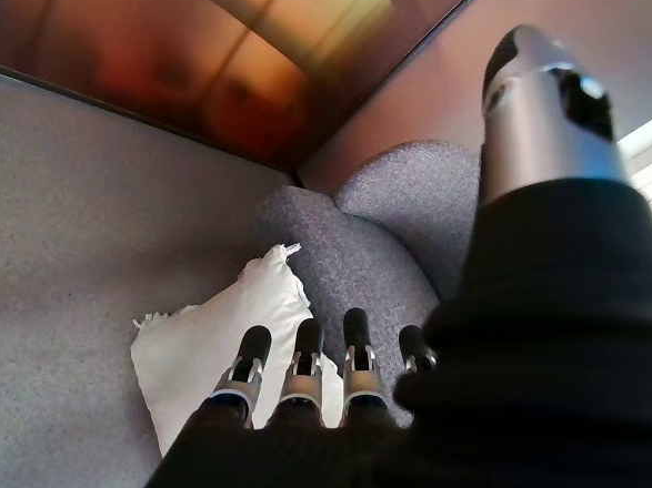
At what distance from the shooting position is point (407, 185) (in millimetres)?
948

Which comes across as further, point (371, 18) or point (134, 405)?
point (371, 18)

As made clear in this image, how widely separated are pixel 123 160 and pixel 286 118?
627mm

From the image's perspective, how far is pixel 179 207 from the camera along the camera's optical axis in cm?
104.1

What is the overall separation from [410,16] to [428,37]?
107 mm

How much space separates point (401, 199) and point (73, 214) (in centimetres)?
81.8

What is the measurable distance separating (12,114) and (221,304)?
71.2cm

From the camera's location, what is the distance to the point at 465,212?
1057mm

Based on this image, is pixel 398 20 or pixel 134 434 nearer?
pixel 134 434

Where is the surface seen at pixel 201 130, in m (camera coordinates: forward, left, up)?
(1.257, 0.447, 0.410)

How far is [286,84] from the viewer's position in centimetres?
124.3

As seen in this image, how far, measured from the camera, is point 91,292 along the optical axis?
750mm

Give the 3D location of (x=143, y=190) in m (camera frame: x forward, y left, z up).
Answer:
(0.983, 0.511, 0.151)

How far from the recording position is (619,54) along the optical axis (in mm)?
978

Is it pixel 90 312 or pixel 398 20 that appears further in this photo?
pixel 398 20

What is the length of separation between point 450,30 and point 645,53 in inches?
22.94

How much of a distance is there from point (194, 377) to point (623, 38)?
1403 mm

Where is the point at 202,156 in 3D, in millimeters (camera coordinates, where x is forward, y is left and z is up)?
(1241, 438, 310)

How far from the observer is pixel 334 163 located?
1561 mm

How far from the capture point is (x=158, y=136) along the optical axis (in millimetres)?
1115

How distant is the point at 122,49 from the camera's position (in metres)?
0.93
